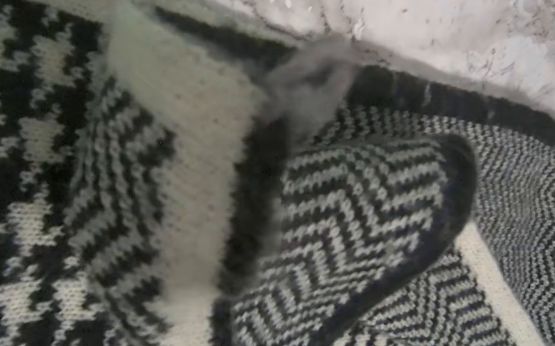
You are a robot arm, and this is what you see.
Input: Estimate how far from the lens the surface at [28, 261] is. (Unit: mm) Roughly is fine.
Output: 131 millimeters
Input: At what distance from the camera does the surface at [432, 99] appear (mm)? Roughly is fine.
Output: 252 millimeters
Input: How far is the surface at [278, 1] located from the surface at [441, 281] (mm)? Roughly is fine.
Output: 153 millimeters
